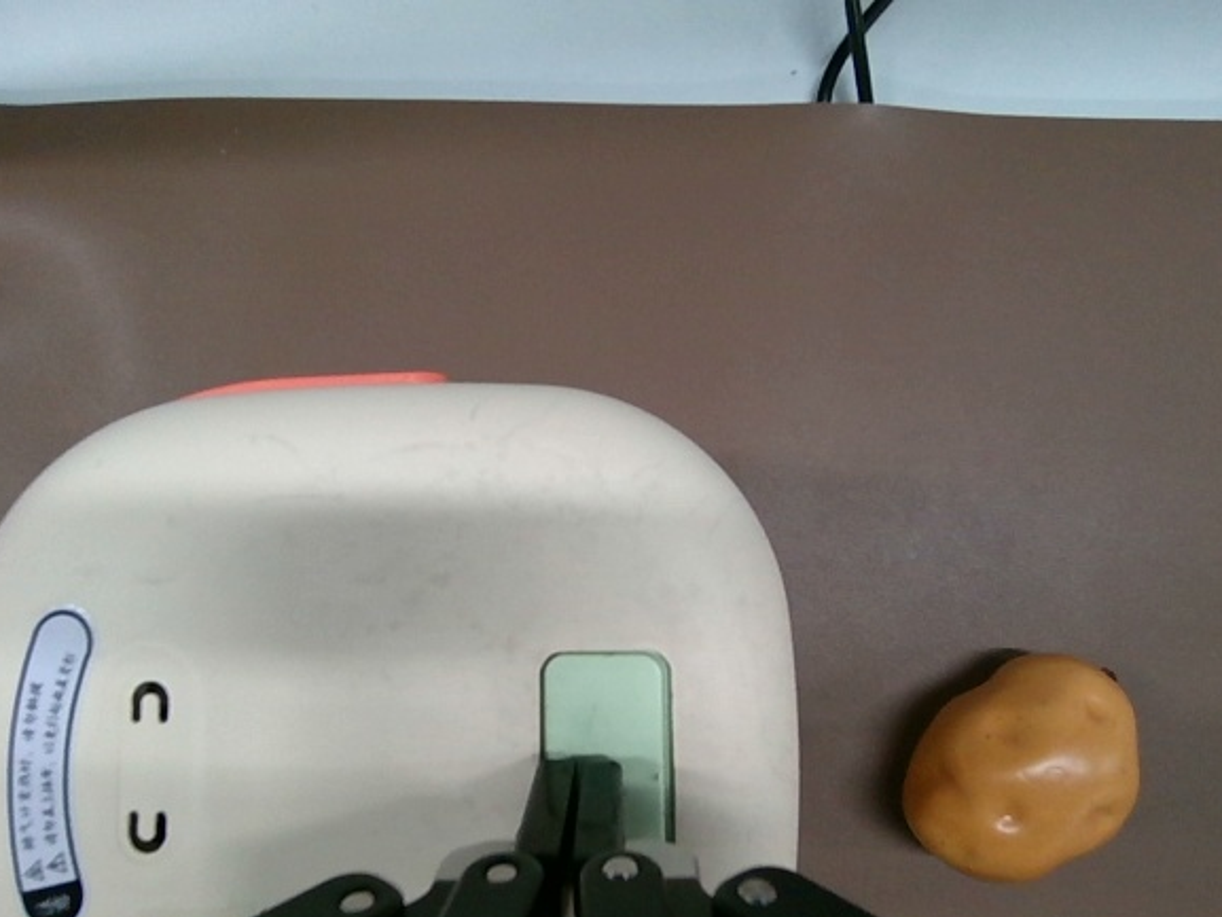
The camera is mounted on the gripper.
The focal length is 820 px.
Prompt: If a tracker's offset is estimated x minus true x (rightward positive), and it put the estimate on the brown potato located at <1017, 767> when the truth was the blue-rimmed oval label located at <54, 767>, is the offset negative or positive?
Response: positive

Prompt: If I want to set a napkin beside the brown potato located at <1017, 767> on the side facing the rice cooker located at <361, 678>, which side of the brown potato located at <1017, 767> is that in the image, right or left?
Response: left

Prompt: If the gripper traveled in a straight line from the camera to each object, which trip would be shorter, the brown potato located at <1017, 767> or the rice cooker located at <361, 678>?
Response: the rice cooker

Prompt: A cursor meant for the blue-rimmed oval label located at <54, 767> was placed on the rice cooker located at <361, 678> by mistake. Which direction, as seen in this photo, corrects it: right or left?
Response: left

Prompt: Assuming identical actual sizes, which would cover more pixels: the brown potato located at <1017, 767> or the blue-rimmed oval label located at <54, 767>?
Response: the blue-rimmed oval label

